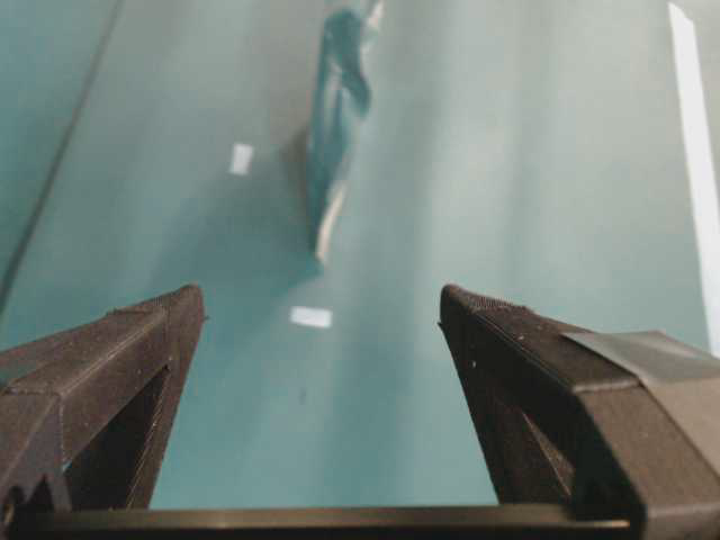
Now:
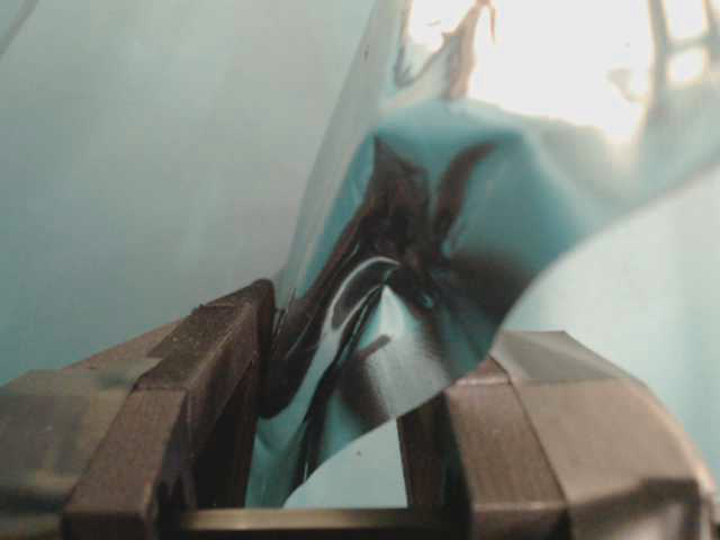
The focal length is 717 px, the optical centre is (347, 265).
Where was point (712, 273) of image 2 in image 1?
[535, 156]
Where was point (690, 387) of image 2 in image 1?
[515, 209]
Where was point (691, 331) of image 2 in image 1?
[519, 184]
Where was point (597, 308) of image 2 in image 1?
[472, 174]
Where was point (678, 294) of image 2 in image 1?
[515, 166]
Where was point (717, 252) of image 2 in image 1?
[539, 145]
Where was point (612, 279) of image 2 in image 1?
[481, 159]
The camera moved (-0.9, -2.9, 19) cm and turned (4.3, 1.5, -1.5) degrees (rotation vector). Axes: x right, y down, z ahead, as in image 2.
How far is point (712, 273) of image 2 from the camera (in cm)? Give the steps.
Same point in image 1: (535, 156)
Lens distortion: small
Corrected for the turn = (535, 156) rotated by (-4.3, -1.5, 1.5) degrees = (516, 216)
Disparity in x = 516 - 712 = -196 px
Pixels from centre = 516 - 347 = 169 px
Depth = (focal length * move right - pixels from centre * move ahead) / disparity = (717 * (-0.9) - 169 * 19) / (-196) = (-645.3 - 3211) / (-196) = -3856.3 / (-196) = 19.7 cm
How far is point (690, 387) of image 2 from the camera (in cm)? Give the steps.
Same point in image 1: (515, 209)
Lens distortion: small
Corrected for the turn = (515, 209) rotated by (-4.3, -1.5, 1.5) degrees = (496, 267)
Disparity in x = 496 - 690 = -194 px
Pixels from centre = 496 - 347 = 149 px
Depth = (focal length * move right - pixels from centre * move ahead) / disparity = (717 * (-0.9) - 149 * 19) / (-194) = (-645.3 - 2831) / (-194) = -3476.3 / (-194) = 17.9 cm
